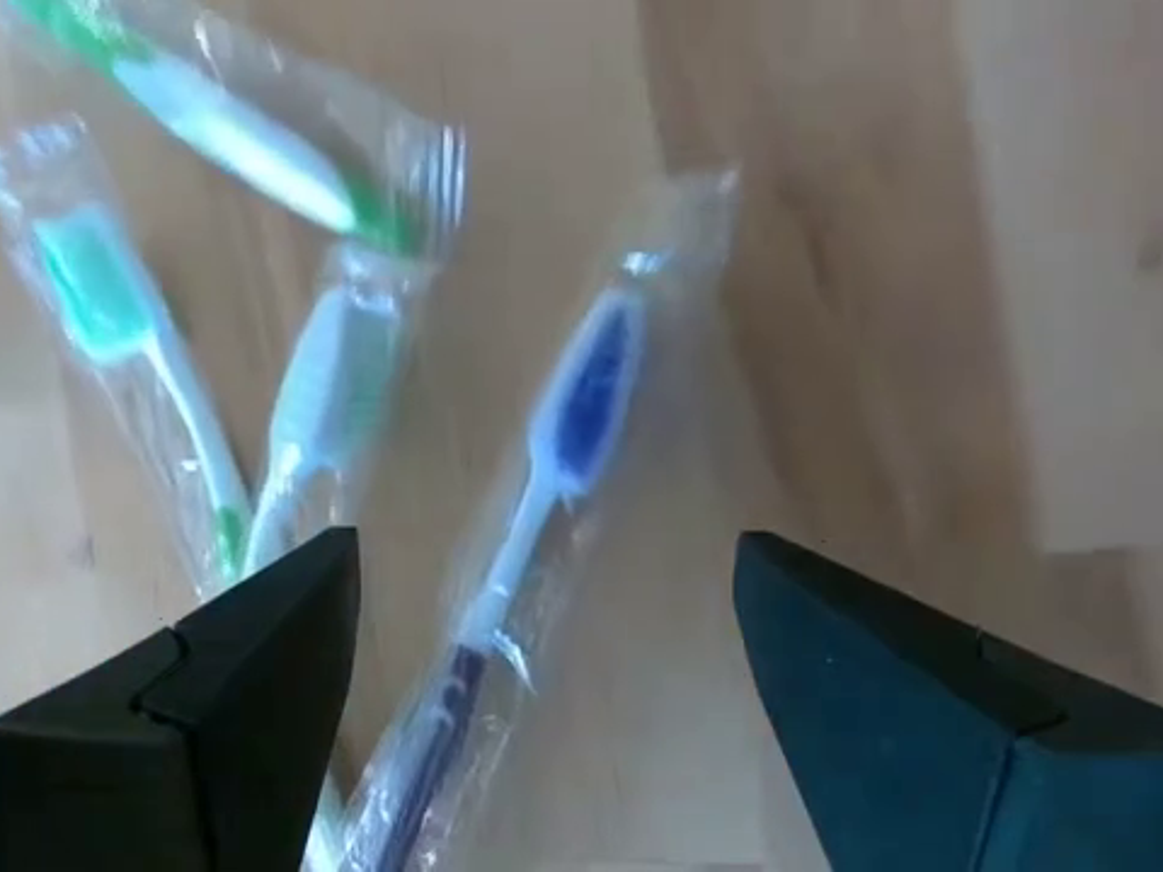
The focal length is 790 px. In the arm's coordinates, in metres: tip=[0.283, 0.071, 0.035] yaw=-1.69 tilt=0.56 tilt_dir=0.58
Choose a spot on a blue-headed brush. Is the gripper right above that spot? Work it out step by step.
Blue-headed brush: at (551, 473)
Going straight down, the gripper lands at: (586, 567)
Offset right in the picture ≈ -0.004 m
Offset up in the picture ≈ 0.015 m
Picture right, in the arm's axes = (cos(yaw), sin(yaw)) = (cos(-1.69), sin(-1.69)) = (-0.119, -0.993)
Picture up, in the arm's axes = (-sin(yaw), cos(yaw)) = (0.993, -0.119)
Move = offset right × picture right + offset up × picture up = -0.004 × (-0.119, -0.993) + 0.015 × (0.993, -0.119) = (0.015, 0.002) m
Goal = tip + move = (0.283, 0.071) + (0.015, 0.002) = (0.298, 0.073) m
Distance to move = √(0.015² + 0.002²) = 0.015 m
Lined up (within 0.02 m)? 0.015 < 0.02, so yes
